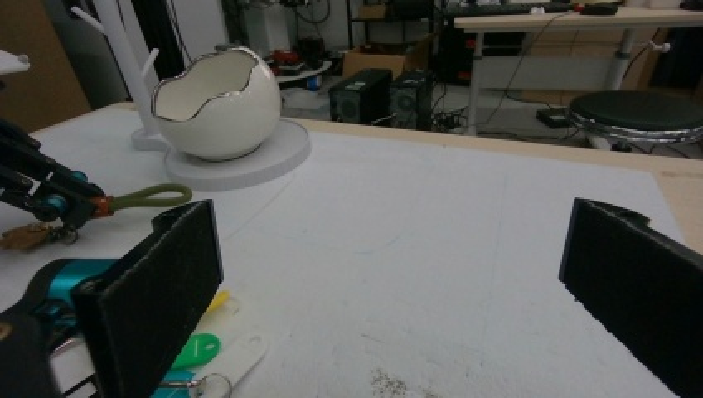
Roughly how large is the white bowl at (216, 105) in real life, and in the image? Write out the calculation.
Physical size ≈ 12.2 cm
Opposite edges: (164, 135), (274, 80)
Size in the image = √((274 − 164)² + (135 − 80)²) = 123 px
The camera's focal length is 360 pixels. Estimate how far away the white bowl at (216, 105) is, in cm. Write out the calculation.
Depth = focal length × physical size ÷ size in the image = 360 × 12.2 ÷ 123 = 35.7 cm
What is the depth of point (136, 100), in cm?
45.2
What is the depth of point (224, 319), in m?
0.226
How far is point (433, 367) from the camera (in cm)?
19.0
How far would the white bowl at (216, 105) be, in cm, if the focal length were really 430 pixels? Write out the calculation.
Depth = focal length × physical size ÷ size in the image = 430 × 12.2 ÷ 123 = 42.7 cm
